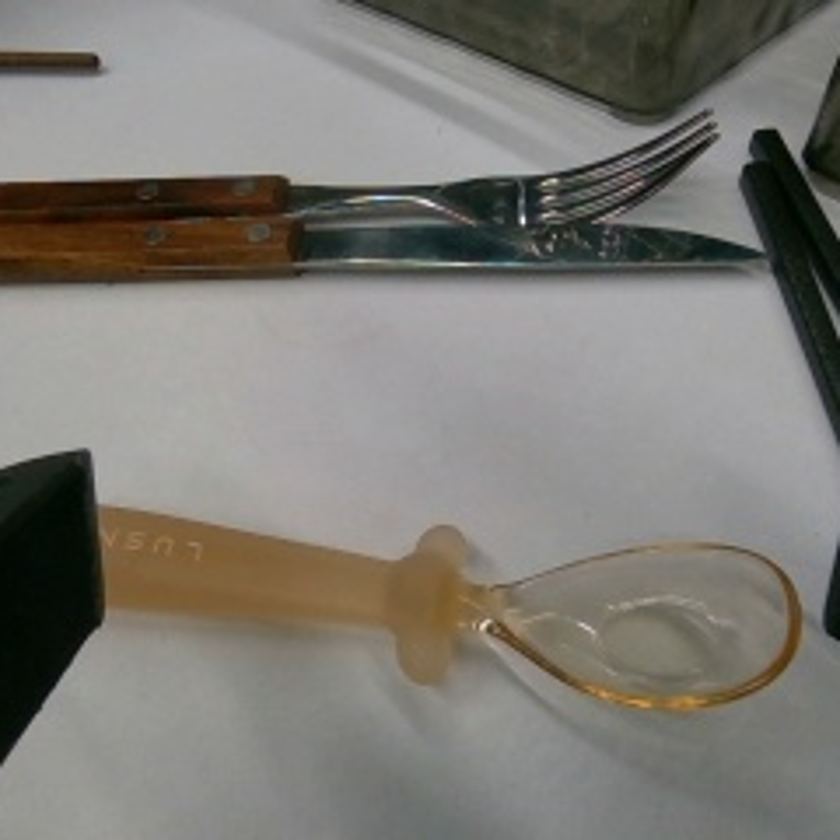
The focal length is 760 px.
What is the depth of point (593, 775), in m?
0.113
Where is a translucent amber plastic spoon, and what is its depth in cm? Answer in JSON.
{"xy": [659, 624], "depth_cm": 12.5}
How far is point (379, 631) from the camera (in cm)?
13.1
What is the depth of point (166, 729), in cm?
12.6
